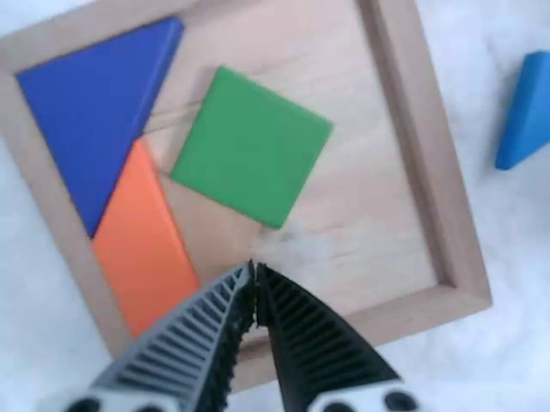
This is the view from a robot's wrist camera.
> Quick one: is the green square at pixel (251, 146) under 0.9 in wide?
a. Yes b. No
b.
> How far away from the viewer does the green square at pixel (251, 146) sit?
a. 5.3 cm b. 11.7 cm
b.
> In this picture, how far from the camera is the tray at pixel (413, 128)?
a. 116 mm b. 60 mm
a.
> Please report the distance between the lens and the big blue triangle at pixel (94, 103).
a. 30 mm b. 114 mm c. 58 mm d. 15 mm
b.
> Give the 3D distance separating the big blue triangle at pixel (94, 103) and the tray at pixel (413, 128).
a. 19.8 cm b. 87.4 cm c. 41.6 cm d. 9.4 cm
d.
